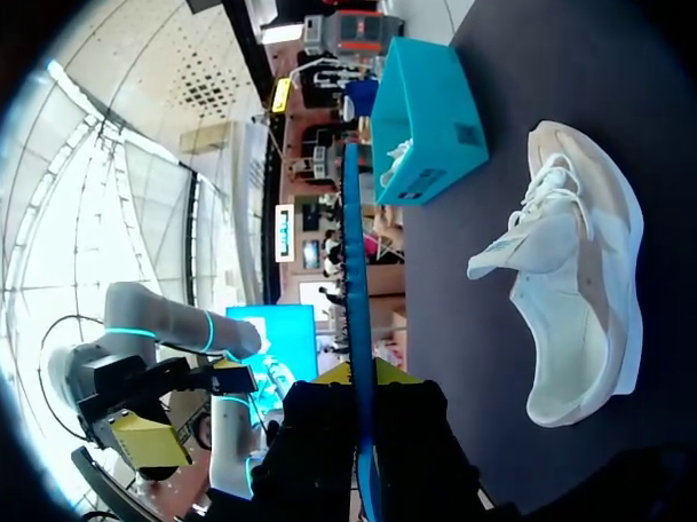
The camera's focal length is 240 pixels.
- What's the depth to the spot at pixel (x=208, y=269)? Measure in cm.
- 582.3 centimeters
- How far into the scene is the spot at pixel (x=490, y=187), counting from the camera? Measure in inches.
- 13.5 inches
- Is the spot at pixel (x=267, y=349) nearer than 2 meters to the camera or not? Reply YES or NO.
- YES
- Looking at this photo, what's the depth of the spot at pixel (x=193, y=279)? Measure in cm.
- 568.6 centimeters
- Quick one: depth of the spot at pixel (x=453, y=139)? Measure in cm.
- 32.3 centimeters
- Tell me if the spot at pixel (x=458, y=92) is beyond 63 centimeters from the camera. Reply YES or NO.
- NO
